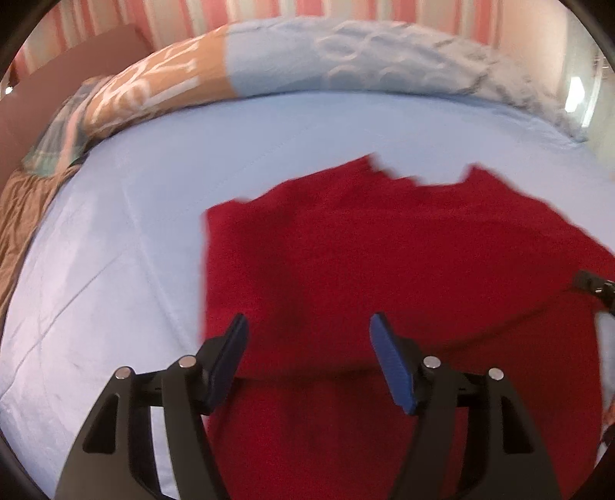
Determine the distance from the patterned duvet at 308,65 to the pale blue bedsheet at 115,230. In centimetres, please. Use a full sentence.
Answer: From the patterned duvet at 308,65 to the pale blue bedsheet at 115,230 it is 44.2 centimeters.
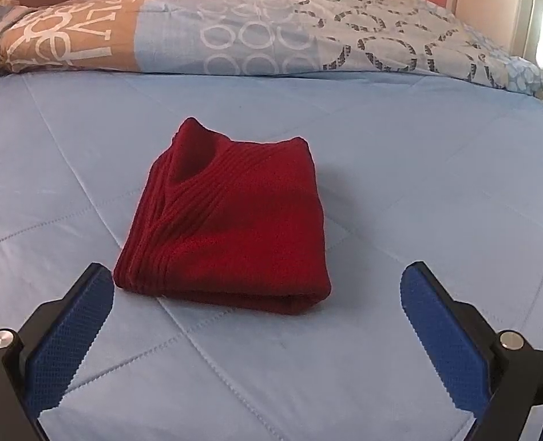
Determine the distance from the sweater at 225,225 to pixel 189,27. In centimetres, please. Tell me briefly.
Answer: From the sweater at 225,225 to pixel 189,27 it is 69.1 centimeters.
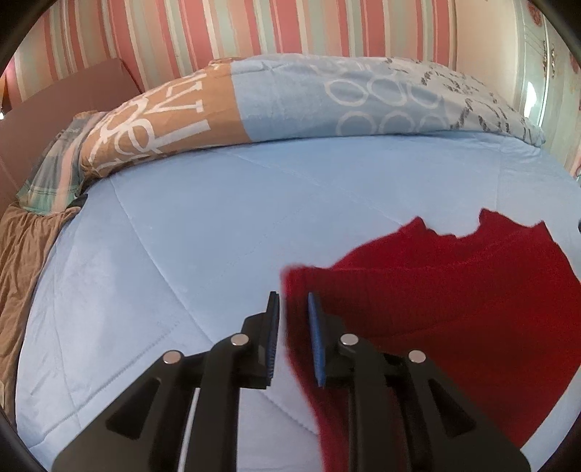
Determine the distance from the red knit sweater at 453,309 to the light blue bed cover at 181,225. In centimetres, please. Use a full sentence.
Answer: From the red knit sweater at 453,309 to the light blue bed cover at 181,225 it is 36.3 centimeters.
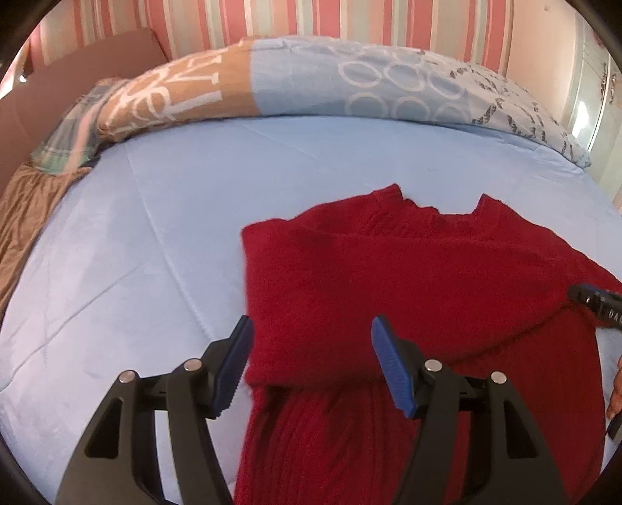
Determine the distance from the pale blue sheet at 155,232 to the red knitted sweater at 388,280. In centimetres, please. Use a full sentence.
Answer: From the pale blue sheet at 155,232 to the red knitted sweater at 388,280 it is 27.8 centimeters.
